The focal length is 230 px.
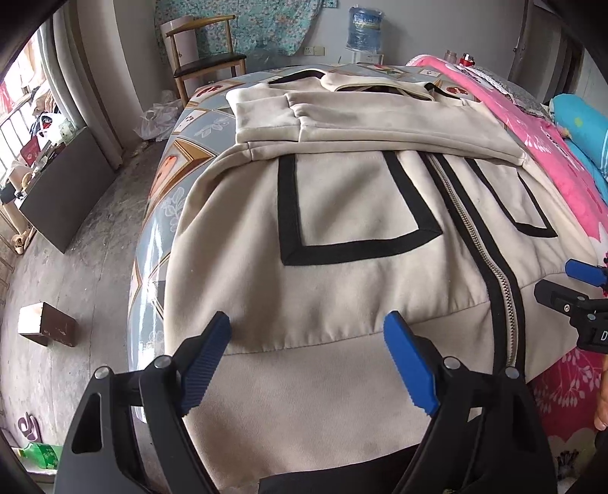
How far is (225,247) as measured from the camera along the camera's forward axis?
0.160m

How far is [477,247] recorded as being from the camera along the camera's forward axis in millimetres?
158

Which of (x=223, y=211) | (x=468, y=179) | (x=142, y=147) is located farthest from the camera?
(x=142, y=147)

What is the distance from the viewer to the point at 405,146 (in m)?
0.219

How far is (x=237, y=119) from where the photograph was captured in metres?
0.234

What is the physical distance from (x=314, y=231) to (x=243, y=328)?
0.084 m

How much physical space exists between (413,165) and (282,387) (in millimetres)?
223

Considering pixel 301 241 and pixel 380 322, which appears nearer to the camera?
pixel 380 322

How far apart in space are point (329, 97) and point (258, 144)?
156 mm

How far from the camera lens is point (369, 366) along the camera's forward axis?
11.6 centimetres

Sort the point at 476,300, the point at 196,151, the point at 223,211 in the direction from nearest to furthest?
the point at 476,300
the point at 223,211
the point at 196,151

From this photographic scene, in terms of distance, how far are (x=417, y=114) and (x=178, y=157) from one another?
0.339m

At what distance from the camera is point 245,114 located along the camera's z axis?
0.789 ft

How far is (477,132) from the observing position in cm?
25.1

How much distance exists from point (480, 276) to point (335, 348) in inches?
4.73

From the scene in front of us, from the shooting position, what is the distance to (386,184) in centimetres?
19.7

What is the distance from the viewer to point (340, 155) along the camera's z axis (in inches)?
8.58

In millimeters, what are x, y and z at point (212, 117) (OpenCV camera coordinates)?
(-142, -214, 296)

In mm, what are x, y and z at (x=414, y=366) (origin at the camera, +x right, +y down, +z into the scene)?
(44, 43, 77)

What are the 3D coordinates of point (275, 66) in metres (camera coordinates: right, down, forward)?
(-0.214, -1.426, 1.325)

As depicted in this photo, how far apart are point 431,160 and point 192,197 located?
0.828 feet

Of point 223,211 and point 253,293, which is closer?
point 253,293

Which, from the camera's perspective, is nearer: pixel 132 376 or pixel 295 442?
pixel 132 376
